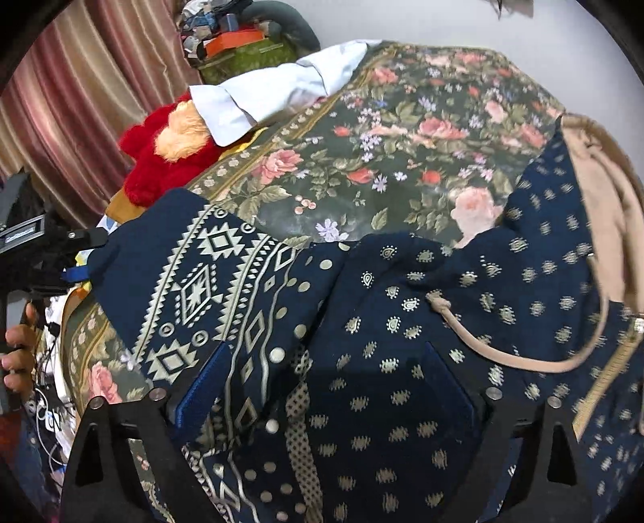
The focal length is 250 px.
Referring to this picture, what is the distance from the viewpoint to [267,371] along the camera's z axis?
4.96 inches

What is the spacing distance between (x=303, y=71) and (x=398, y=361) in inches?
20.20

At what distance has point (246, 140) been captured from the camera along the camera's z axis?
0.32 meters

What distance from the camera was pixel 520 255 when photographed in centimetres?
12.0

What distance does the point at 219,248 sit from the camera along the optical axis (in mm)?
189

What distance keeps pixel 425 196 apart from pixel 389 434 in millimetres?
172

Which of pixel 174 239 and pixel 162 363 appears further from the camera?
pixel 174 239

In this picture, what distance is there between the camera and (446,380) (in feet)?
0.27

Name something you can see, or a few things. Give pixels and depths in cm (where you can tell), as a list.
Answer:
- floral bedspread (403,133)
- white shirt (274,93): 33.7 cm

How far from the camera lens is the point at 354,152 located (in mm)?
228

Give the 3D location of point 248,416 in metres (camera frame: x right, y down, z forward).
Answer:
(-0.044, 0.083, 0.119)

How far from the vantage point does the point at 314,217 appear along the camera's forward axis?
20.2 cm

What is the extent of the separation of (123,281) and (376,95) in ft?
1.27

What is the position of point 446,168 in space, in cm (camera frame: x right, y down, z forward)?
(10.6, -9.0, 18.5)

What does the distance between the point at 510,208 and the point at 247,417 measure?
0.21 metres

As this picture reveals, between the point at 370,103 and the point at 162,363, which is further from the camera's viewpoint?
the point at 370,103

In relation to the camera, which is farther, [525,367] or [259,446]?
[259,446]

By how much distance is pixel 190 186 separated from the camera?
220mm
